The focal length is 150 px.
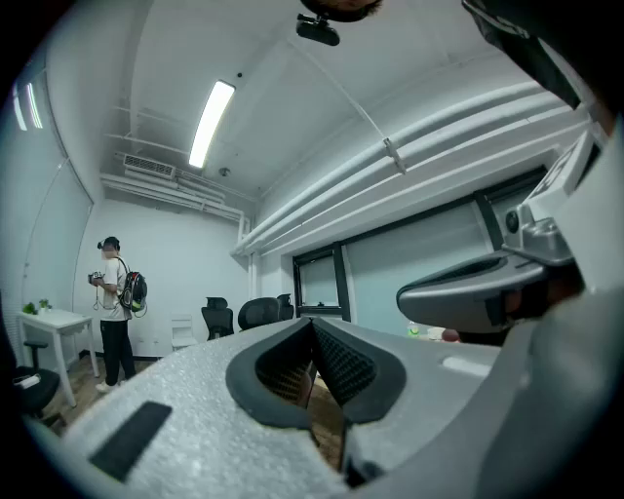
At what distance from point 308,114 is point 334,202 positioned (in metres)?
1.31

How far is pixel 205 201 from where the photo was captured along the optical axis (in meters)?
2.17

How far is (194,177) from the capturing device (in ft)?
6.68

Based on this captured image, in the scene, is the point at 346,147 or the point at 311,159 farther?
the point at 311,159

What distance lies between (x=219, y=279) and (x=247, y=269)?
1.913 feet

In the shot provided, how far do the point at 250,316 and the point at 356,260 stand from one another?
1412mm

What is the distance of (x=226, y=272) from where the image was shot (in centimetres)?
256.8

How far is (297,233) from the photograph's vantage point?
2.06m

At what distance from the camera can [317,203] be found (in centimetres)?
141.8

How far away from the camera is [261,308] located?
65.2 cm

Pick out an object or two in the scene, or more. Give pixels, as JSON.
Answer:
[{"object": "white table", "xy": [54, 322]}, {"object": "person", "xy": [115, 310]}, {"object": "lit ceiling light", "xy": [212, 123]}]

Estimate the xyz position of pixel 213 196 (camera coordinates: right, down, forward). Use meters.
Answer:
(-1.833, -0.955, 2.362)

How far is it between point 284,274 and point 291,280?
15.7 centimetres

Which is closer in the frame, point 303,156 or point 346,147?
point 346,147

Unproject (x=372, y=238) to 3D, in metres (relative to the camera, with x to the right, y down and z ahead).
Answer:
(0.709, -0.114, 1.663)

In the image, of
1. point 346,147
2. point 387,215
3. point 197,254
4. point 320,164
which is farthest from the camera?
point 197,254

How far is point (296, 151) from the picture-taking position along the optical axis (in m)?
2.07

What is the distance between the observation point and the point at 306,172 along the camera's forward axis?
205.8 centimetres
